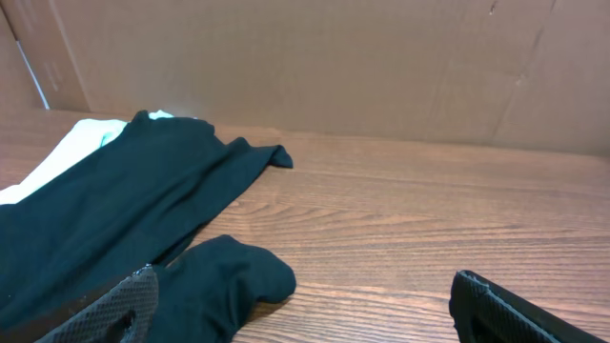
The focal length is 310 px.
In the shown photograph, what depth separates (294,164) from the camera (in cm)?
50.0

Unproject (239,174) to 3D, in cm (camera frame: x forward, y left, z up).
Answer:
(44.1, 9.4, -0.3)

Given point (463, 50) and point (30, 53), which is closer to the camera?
point (463, 50)

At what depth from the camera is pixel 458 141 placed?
2.059 feet

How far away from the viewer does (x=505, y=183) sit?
0.497m

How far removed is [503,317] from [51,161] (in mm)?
537

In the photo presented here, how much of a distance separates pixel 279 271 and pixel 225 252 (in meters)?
0.060

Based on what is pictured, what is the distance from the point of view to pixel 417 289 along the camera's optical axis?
0.993 feet

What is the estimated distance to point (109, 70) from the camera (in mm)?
566

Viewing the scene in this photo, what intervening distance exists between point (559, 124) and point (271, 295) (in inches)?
26.04

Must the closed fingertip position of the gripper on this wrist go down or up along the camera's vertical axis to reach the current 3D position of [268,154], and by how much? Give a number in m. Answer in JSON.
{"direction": "up", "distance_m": 0.061}

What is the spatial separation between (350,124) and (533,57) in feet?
1.100

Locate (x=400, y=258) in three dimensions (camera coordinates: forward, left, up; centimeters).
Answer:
(33.7, -10.3, -9.4)

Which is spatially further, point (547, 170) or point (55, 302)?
point (547, 170)

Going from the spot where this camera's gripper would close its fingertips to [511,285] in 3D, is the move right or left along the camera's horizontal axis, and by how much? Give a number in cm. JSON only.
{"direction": "right", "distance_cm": 21.2}

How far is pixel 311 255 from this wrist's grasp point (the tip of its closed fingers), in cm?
24.2

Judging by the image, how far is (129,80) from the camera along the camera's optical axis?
0.574 metres

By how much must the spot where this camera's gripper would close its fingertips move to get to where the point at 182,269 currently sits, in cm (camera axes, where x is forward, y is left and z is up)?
(18.3, 11.0, -5.4)

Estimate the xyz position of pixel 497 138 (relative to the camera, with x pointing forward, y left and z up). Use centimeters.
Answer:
(62.5, -38.9, 6.9)

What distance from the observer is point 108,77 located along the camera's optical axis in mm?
573

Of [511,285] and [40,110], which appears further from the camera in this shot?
[40,110]

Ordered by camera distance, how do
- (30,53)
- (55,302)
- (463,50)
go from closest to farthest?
(55,302) → (463,50) → (30,53)

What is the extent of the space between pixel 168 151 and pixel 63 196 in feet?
0.443

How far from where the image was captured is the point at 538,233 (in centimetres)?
39.1

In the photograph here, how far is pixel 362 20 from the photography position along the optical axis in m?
0.500

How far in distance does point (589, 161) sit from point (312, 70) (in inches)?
22.46

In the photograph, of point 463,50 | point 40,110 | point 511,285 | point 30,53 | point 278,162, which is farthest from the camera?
point 40,110
